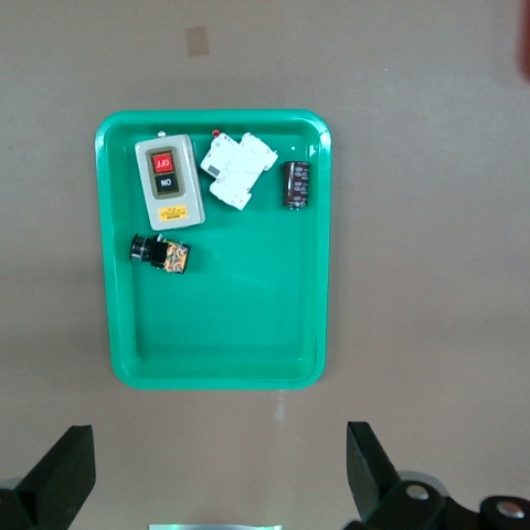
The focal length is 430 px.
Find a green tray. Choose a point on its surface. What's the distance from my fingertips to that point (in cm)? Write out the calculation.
Where the fingertips would meet: at (222, 431), depth ≈ 16.4 cm
Green tray: at (240, 322), depth ≈ 54.6 cm
Ahead = object depth − fingertip depth = 54.6 − 16.4 = 38.2 cm
Right of the fingertips ≈ -0.2 cm
Down from the fingertips ≈ 0.5 cm
Distance = √(ahead² + right² + down²) = √(38.2² + (-0.2)² + 0.5²) = 38.2 cm
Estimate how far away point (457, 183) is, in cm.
51.0
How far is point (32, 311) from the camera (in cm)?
54.7
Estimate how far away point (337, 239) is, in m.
0.525
